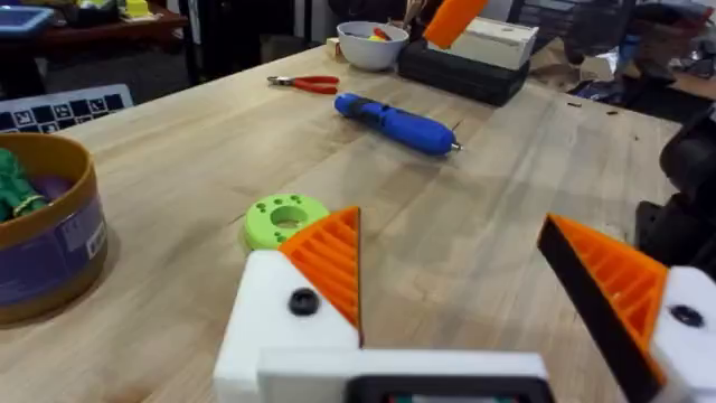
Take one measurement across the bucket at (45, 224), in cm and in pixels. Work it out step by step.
True size ~ 14.8 cm
Edges: (54, 134), (54, 309)
Size in the image = 309 - 134 = 175 px
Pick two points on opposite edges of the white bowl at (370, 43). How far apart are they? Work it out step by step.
True size ~ 13.0 cm
Edges: (340, 46), (403, 46)
Size in the image = 403 - 340 = 63 px
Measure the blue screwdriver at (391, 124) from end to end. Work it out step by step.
True size ~ 21.3 cm
Edges: (334, 105), (460, 147)
Size in the image = sqrt((460 - 334)**2 + (147 - 105)**2) = 133 px
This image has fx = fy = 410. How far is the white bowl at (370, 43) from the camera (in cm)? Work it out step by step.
Depth = focal length * true size / size in the image = 410 * 13.0 / 63 = 84.6 cm
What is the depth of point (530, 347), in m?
0.34
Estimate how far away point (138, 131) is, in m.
0.57
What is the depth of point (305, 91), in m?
0.75
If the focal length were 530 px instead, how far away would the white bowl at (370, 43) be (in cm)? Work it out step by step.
Depth = focal length * true size / size in the image = 530 * 13.0 / 63 = 109.4 cm
